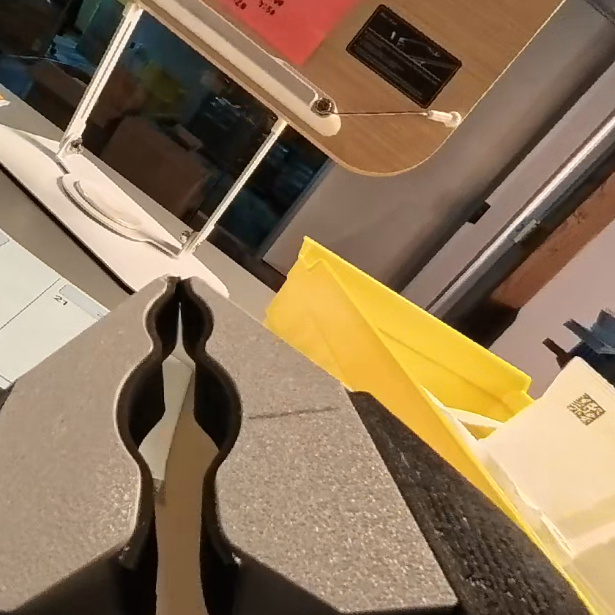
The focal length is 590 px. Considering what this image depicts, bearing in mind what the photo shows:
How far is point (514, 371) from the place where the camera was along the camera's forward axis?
17.88 inches

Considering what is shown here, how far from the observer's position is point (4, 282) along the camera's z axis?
27.4 centimetres

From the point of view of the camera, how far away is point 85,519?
69mm

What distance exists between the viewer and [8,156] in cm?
40.8

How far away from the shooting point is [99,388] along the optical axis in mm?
91

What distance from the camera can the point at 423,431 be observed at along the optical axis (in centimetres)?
22.1

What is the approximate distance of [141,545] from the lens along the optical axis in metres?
0.07

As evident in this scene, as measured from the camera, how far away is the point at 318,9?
43.1cm

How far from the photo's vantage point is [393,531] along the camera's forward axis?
76 mm
